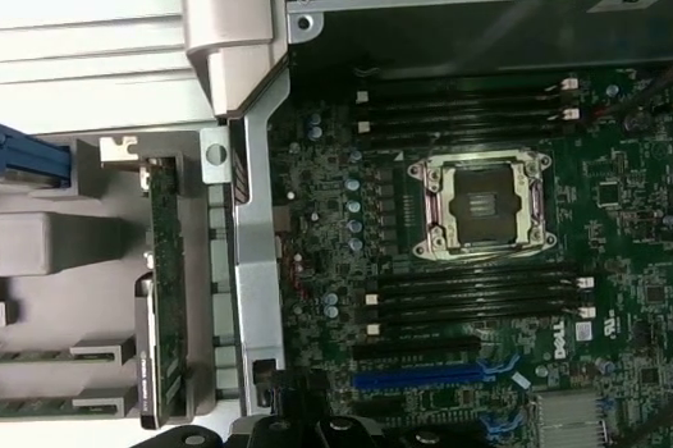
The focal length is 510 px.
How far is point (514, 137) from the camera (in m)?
0.352
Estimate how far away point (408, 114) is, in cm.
35.0
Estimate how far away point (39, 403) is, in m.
0.357
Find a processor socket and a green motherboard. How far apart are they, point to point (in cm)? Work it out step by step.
Processor socket: pixel (481, 196), depth ~ 35.1 cm
Green motherboard: pixel (525, 330), depth ~ 35.6 cm
Difference in the image plane ~ 10.1 cm
Depth difference = 35.6 - 35.1 = 0.5 cm
Distance = sqrt(difference in the image plane**2 + depth difference**2) = sqrt(10.1**2 + 0.5**2) = 10.1 cm
